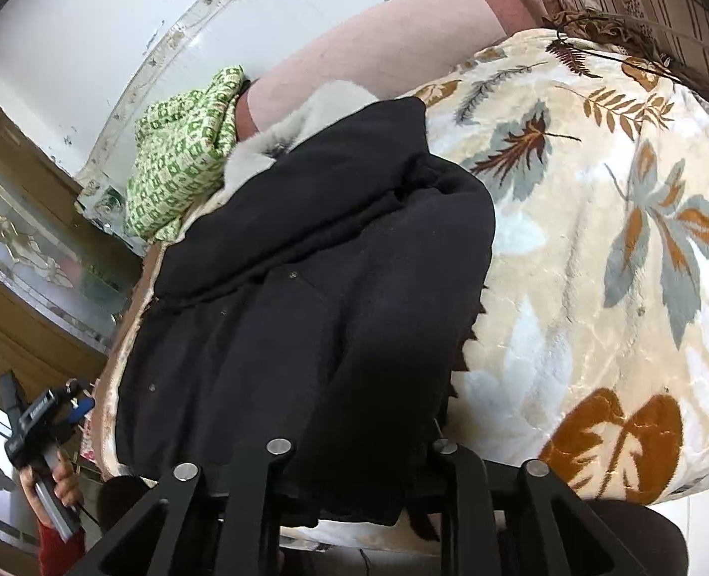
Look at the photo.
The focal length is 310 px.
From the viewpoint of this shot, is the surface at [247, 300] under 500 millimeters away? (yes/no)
yes

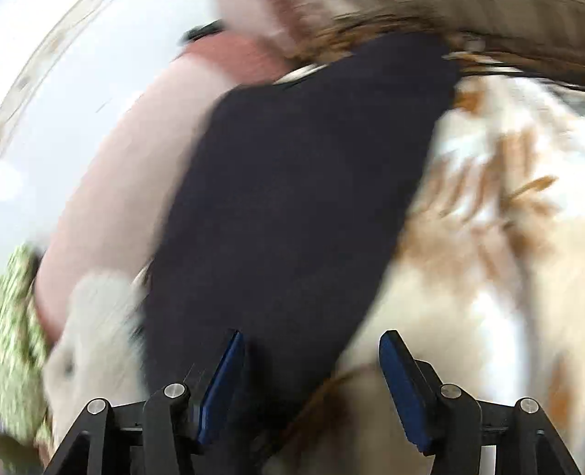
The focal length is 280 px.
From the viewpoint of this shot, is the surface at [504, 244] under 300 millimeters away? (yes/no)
yes

